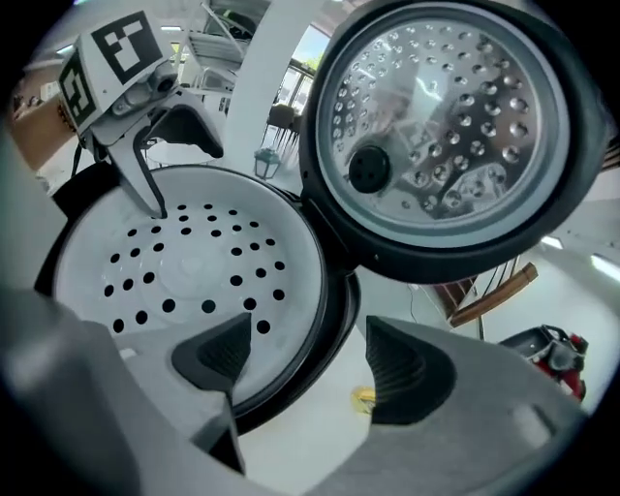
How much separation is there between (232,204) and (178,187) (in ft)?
0.252

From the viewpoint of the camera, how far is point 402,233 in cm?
10.4

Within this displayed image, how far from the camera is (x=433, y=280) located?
81 mm

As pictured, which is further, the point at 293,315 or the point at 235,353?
the point at 293,315

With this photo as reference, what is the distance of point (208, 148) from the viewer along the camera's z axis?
0.535 feet

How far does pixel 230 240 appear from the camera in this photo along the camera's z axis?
13.1 centimetres

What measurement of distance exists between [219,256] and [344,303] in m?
0.122

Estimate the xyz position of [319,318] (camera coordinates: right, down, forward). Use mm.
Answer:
(10, 55, 101)

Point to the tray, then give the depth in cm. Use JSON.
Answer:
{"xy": [184, 261], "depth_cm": 10.9}

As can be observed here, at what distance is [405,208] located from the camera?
0.337 ft

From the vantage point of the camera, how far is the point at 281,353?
0.085 metres

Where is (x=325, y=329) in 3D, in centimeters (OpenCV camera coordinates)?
(1.5, 6.9, 10.6)

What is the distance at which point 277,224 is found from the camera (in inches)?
6.19

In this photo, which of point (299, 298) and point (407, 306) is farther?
point (407, 306)

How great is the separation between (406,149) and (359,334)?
1.222 feet

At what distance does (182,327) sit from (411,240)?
0.187 m

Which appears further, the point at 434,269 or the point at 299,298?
the point at 299,298

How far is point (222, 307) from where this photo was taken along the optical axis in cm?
10.2
